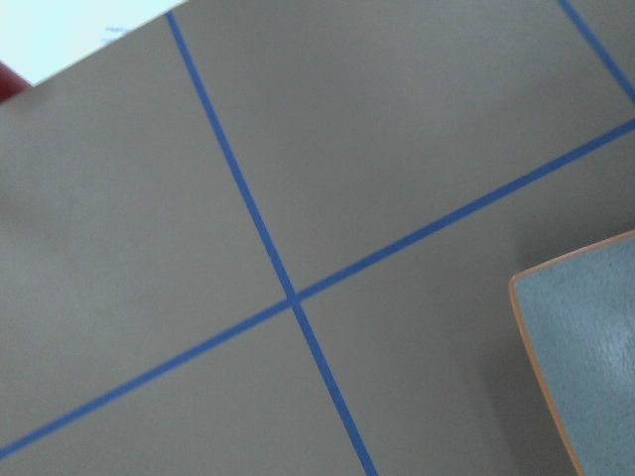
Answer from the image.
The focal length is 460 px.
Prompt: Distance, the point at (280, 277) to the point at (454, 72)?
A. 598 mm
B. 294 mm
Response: B.

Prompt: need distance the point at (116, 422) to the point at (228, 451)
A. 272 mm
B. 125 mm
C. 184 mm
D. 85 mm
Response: B.

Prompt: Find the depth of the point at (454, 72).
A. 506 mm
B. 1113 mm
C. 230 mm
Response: A.

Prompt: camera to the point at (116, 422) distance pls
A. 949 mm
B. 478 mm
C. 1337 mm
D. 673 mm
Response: B.

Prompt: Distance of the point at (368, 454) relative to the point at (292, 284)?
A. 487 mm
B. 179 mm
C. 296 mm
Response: B.

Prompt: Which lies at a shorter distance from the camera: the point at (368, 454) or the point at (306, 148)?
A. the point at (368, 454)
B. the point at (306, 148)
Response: A.

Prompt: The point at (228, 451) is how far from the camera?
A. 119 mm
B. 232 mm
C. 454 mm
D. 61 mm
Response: C.

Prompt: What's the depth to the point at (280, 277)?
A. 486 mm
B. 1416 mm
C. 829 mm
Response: A.

